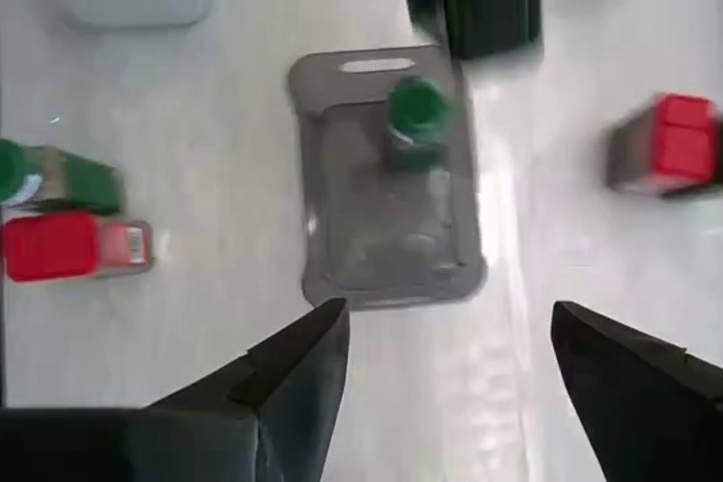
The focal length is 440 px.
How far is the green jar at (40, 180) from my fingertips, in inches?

13.4 inches.

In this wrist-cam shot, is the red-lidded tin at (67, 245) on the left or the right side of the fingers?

Left.

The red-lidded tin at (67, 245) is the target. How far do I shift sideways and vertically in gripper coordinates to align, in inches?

10.3 inches left, 2.2 inches down.

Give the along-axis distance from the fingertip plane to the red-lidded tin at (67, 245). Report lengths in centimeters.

19.9 centimeters.

